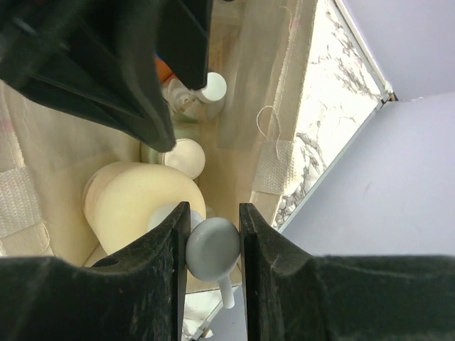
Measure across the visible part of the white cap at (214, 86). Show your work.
Real size ≈ 3.4 cm
Edges: (204, 102), (222, 76)
Size in pixels = √((222 - 204)² + (102 - 76)²) = 32 px
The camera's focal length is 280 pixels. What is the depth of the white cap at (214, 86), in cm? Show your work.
Distance from the camera = focal length × real size / size in pixels = 280 × 3.4 / 32 = 29.8 cm
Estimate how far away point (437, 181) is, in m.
0.453
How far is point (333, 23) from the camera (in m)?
0.559
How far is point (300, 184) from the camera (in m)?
0.570
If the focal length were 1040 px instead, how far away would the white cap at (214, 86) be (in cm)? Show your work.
Distance from the camera = focal length × real size / size in pixels = 1040 × 3.4 / 32 = 110.5 cm
